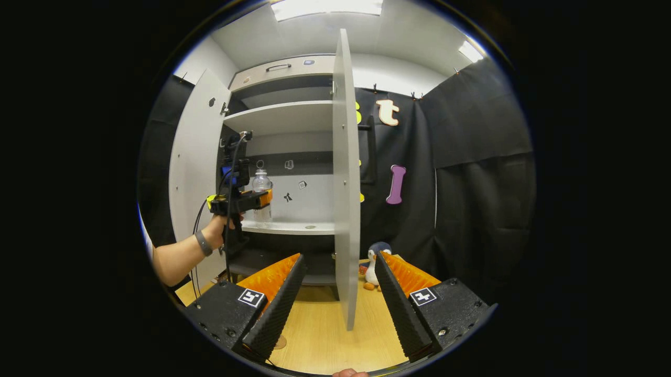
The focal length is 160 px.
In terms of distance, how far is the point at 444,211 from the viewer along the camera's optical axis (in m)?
0.92

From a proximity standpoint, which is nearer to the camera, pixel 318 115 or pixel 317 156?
pixel 318 115

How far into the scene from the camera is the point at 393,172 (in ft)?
3.18

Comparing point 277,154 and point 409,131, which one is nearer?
point 277,154

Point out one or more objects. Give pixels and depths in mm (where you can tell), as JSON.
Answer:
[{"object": "cabinet", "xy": [283, 113], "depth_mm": 463}, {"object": "wooden table", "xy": [320, 335]}]

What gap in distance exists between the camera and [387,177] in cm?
97.0

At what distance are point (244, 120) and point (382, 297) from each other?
0.97 meters

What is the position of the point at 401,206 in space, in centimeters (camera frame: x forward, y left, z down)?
(100.4, -43.9, 4.2)

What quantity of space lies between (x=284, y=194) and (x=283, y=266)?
2.143ft

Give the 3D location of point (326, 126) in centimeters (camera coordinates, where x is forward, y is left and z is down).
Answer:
(62.1, 4.2, -37.0)

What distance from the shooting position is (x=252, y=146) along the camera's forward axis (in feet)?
2.27

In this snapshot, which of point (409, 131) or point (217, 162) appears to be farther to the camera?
point (409, 131)

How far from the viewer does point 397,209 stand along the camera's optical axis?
39.51 inches

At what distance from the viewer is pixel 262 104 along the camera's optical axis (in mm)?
583

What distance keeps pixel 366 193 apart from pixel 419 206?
1.387 feet

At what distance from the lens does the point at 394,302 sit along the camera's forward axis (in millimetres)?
81

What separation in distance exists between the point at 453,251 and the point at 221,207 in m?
1.25

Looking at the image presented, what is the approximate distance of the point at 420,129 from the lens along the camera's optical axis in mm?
952
